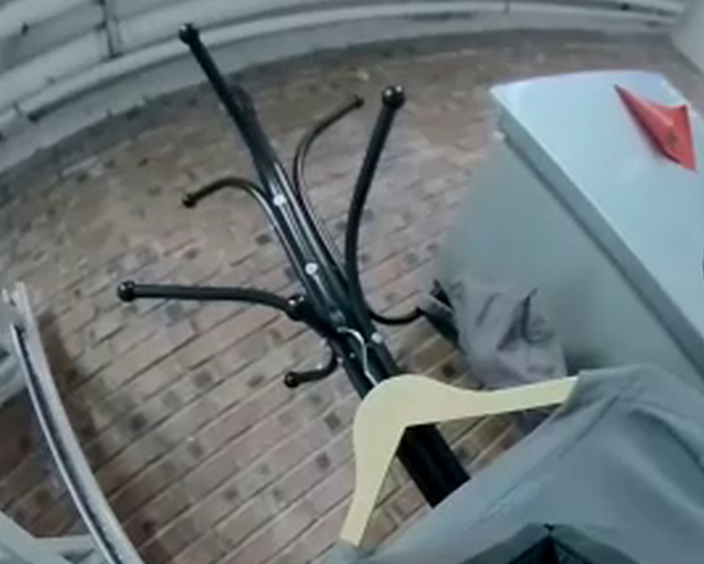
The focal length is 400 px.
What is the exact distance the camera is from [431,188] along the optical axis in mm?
1205

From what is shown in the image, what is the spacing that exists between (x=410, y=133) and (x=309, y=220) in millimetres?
958

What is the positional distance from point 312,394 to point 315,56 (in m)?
1.199

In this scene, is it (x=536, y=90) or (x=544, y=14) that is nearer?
(x=536, y=90)

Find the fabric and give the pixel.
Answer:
[657,457]

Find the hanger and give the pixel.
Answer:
(396, 409)

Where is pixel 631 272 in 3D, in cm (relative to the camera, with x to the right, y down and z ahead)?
(31.2, -1.9, 37.9)

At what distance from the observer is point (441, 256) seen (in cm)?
77.1

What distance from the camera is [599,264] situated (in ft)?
1.405

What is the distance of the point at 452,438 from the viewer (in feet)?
2.789

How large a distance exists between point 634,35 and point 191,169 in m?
2.885

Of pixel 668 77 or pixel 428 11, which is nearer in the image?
pixel 428 11

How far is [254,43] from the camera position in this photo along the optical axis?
1.318 m

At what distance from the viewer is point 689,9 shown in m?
2.036

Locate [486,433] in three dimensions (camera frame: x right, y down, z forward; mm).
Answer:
(291, 355, 852)

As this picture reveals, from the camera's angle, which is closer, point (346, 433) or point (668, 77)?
point (346, 433)

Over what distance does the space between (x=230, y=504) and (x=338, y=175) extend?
0.873 m

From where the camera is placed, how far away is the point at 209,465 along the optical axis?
83.1 cm

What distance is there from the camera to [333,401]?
89.7cm
